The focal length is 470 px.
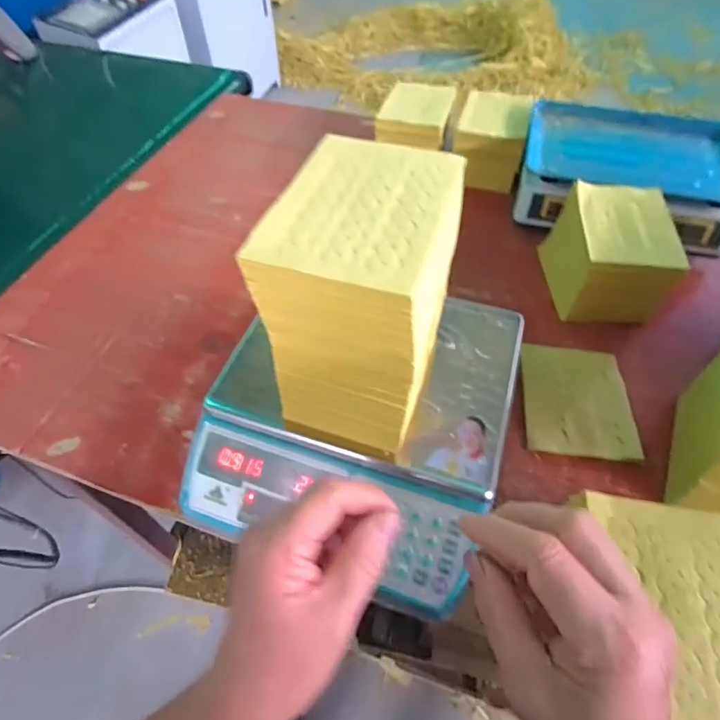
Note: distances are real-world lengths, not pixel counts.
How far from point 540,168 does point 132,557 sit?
138.6 centimetres

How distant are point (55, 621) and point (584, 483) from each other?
1.317 m

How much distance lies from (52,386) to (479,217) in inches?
26.90

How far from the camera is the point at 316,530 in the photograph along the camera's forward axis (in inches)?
9.35

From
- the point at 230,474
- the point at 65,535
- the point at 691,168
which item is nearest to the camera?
the point at 230,474

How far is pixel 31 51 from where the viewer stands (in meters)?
1.206

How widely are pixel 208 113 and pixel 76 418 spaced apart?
76.6cm

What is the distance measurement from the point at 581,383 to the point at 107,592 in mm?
1272

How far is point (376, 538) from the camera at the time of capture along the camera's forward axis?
247mm

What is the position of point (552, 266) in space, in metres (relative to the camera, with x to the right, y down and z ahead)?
(0.285, -0.140, 0.699)

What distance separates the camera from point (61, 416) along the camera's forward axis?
1.942 ft

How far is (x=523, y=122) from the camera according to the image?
0.794 meters

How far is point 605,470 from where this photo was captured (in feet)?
1.762

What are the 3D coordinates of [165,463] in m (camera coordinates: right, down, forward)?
(-0.233, 0.123, 0.566)

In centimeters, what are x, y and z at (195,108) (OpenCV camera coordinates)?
(-39.9, -61.1, 110.0)

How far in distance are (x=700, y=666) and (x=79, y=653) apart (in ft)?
4.412

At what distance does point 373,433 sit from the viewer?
43.5 cm

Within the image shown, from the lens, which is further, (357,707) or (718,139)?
(357,707)

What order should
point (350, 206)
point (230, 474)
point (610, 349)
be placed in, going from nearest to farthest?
point (350, 206) < point (230, 474) < point (610, 349)

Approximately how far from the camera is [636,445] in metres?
0.550

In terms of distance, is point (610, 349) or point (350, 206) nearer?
point (350, 206)

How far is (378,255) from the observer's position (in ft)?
0.992

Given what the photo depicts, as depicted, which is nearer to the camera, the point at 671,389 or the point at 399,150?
the point at 399,150
